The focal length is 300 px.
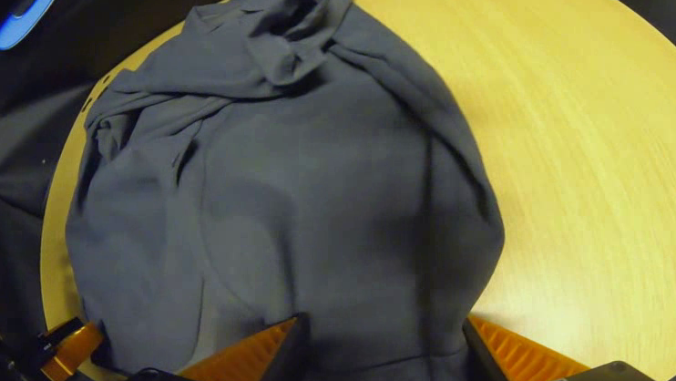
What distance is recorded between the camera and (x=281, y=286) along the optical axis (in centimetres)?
15.1

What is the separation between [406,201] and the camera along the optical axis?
15.7 cm

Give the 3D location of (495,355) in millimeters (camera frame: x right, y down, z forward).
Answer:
(61, 75, 86)

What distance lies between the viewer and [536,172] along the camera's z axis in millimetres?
145

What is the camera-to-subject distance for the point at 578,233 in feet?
0.402

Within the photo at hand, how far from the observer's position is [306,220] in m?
0.164

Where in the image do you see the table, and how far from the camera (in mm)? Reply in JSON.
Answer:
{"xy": [609, 140], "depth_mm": 133}

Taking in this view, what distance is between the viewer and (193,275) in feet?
0.569

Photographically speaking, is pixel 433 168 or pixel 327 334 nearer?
pixel 327 334

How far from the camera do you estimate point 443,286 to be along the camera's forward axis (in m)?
0.133

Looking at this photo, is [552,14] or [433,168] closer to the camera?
[433,168]

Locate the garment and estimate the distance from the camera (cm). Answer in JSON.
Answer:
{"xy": [298, 185], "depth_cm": 17.3}

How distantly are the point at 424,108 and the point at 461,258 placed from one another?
0.108 meters

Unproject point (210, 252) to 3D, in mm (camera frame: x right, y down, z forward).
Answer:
(-82, 43, 170)

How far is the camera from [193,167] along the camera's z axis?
0.647ft

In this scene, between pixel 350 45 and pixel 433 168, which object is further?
pixel 350 45

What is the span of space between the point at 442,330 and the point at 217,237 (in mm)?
144

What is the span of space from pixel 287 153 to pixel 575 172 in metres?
0.185

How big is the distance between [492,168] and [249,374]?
0.566ft
